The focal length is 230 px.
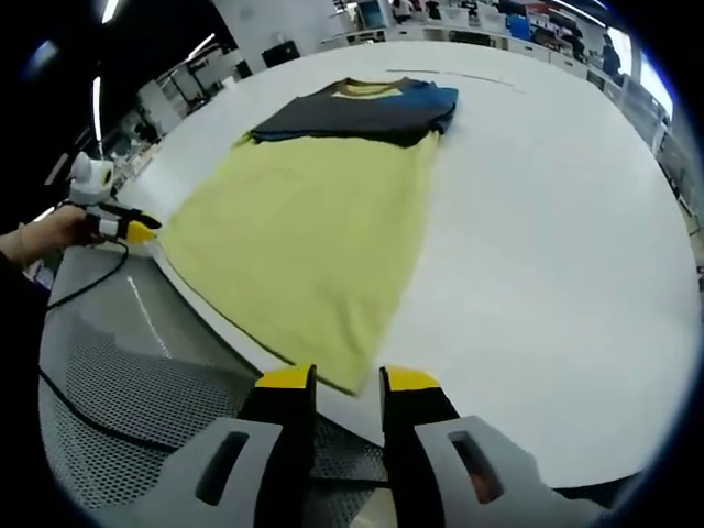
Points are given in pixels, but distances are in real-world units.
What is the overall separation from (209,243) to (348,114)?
0.245 meters

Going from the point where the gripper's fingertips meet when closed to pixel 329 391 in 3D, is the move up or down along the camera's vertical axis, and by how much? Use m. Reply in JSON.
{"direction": "down", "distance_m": 0.021}

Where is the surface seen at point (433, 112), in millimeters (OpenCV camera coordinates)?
(102, -179, 219)

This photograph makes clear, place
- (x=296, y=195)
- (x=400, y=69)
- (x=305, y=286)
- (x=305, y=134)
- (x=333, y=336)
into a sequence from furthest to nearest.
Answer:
(x=400, y=69) > (x=305, y=134) > (x=296, y=195) > (x=305, y=286) > (x=333, y=336)

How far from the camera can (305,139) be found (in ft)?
0.907

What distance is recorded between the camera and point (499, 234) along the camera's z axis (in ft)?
0.466

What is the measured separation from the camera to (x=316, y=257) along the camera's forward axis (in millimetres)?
174

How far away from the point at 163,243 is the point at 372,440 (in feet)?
1.186

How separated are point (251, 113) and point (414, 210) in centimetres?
53.1

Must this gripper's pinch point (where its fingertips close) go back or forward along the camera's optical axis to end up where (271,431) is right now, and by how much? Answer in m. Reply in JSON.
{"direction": "back", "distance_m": 0.073}

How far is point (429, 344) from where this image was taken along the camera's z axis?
0.124m

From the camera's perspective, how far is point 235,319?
169 millimetres

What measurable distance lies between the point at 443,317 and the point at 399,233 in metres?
0.067

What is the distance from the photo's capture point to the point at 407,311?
137 mm

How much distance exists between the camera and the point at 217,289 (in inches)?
7.51

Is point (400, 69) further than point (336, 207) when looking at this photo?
Yes

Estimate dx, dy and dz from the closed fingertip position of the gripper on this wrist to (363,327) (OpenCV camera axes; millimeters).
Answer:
(-1, -17, 12)

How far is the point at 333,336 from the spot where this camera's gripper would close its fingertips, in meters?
0.026

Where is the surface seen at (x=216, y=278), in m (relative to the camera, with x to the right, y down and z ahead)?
(-0.125, 0.013, 0.198)

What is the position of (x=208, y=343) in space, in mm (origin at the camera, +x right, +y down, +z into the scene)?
(-128, 73, 178)

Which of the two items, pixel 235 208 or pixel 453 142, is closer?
pixel 453 142

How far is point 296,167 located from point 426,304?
7.99 inches

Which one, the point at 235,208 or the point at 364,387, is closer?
the point at 364,387

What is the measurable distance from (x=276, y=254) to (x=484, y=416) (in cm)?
18.9

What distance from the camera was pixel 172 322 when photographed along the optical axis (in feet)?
0.662

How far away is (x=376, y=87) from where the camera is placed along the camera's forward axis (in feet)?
1.063

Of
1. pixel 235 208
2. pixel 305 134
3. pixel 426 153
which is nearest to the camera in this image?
pixel 426 153
